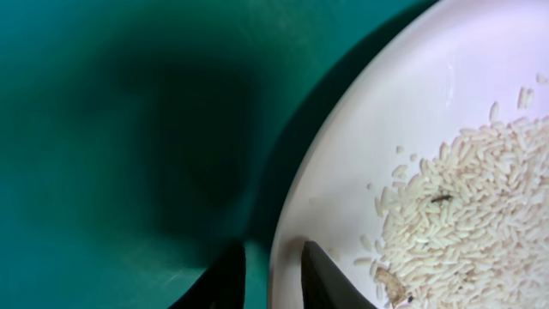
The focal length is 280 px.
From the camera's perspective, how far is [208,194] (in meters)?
0.088

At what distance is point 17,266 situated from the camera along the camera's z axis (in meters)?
0.083

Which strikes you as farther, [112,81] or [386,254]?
[386,254]

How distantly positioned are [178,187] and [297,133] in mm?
40

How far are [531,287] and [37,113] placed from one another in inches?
7.11

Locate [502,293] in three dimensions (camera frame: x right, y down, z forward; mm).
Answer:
(89, 54, 107)

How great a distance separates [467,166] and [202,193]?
0.088 meters

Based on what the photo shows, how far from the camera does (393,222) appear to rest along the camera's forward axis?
93 mm

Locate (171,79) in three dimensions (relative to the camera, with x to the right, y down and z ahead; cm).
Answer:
(-2.8, -2.1, 7.8)

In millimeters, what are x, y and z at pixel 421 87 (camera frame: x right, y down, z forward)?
(46, -20, 84)

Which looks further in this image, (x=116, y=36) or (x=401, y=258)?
(x=401, y=258)

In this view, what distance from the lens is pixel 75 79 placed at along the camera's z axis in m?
0.075

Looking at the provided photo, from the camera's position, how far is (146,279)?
3.59 inches

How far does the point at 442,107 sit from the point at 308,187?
4.9 centimetres

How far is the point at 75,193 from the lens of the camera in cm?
8.1

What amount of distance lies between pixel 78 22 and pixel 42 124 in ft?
0.095

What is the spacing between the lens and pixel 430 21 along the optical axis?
0.078 meters

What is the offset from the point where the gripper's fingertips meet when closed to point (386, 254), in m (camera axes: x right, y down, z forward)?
(0.040, 0.000, 0.001)

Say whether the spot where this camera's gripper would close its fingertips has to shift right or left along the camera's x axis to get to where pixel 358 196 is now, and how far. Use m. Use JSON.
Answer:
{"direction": "right", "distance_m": 0.028}

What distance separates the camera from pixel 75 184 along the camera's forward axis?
3.16 inches

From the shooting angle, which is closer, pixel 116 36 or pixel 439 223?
pixel 116 36

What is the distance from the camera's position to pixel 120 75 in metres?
0.076

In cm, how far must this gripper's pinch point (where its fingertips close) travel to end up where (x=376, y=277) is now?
3.8

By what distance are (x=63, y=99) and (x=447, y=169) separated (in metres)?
0.118
